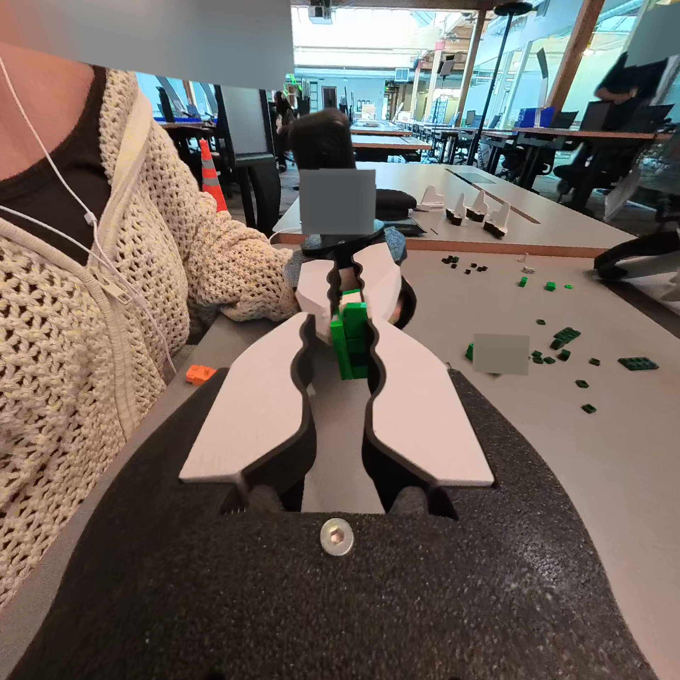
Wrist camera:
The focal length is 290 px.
what is distance of the point at (248,426) to the camera
I need it in cm. Return JSON. -> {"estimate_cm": 7.3}
How far away does the point at (593,399) sit from the point where this was shot, in cm? Return JSON. -> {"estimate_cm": 26.8}
How far are the point at (248,426) and the point at (390,249) from each other, in cm? Return JSON. -> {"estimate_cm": 16.7}
